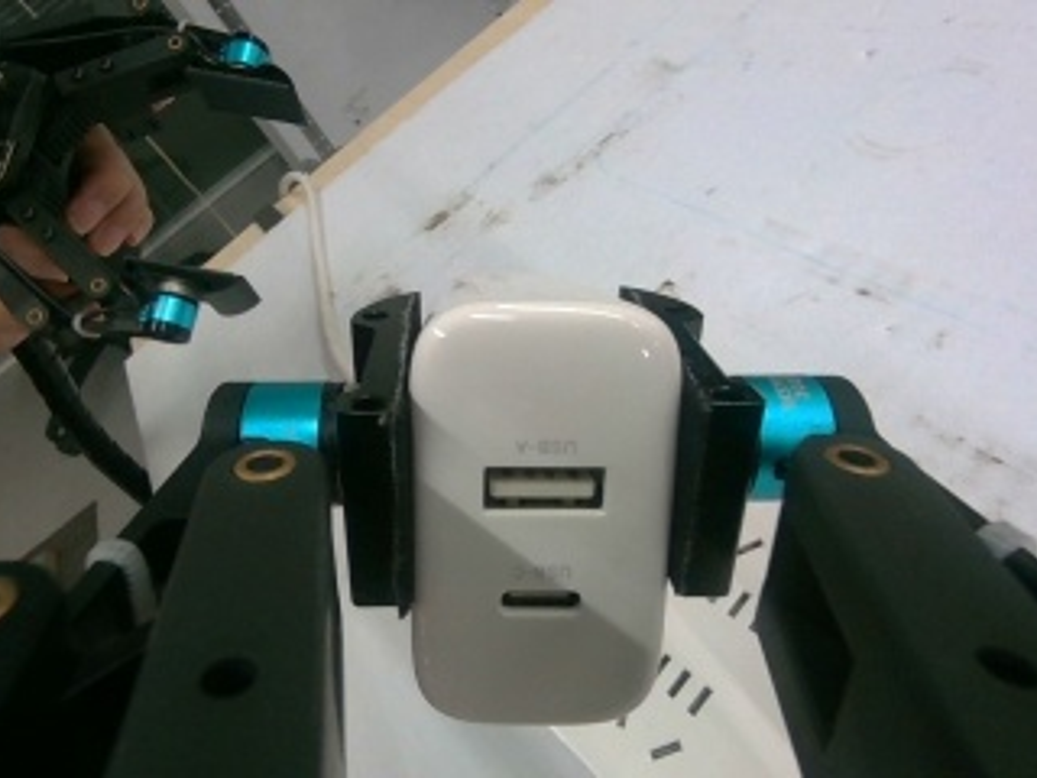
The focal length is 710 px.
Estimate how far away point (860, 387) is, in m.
0.230
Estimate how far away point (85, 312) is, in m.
0.235
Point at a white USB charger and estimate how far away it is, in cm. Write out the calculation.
Position in the image: (546, 504)
Edge pixels: (416, 512), (669, 512)
Span in the image = 669 - 416 = 253 px
Physical span ≈ 3.1 cm
Depth = focal length * physical span / span in the image = 710 * 3.1 / 253 = 8.7 cm
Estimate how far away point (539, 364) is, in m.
0.083
